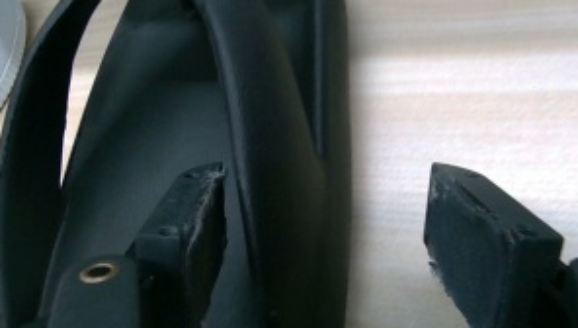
Between the flip-flop at [198, 127] and the table at [559, 57], the lens is nearest to the table.
Looking through the camera, pixel [577, 219] is about 11.4 centimetres away.
The distance between the lens and pixel [414, 202] is 13.2 centimetres.
From where the picture was taken, pixel [332, 43] is about 15.7 centimetres away.
The depth at pixel [127, 213] is 16.2 centimetres.
The depth at pixel [4, 61] is 25.2 centimetres.
